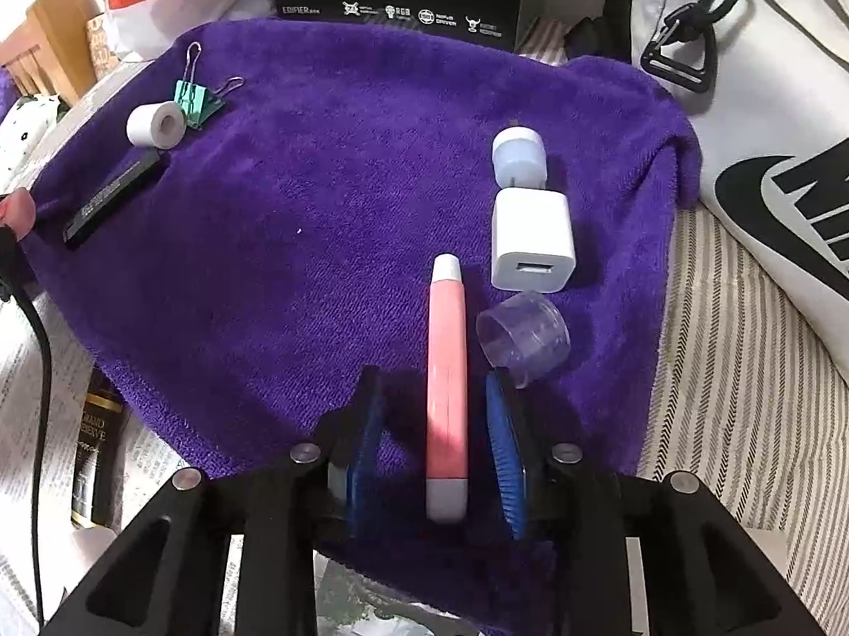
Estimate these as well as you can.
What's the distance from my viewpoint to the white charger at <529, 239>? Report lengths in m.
I'd say 0.125m.
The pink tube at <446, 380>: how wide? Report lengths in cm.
1.2cm, roughly.
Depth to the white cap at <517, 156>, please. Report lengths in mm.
Somewhere near 152mm.
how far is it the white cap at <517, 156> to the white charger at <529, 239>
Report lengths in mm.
About 46mm.
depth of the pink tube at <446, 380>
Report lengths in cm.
Around 11.4cm.
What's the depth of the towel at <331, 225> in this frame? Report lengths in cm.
16.1cm or so.
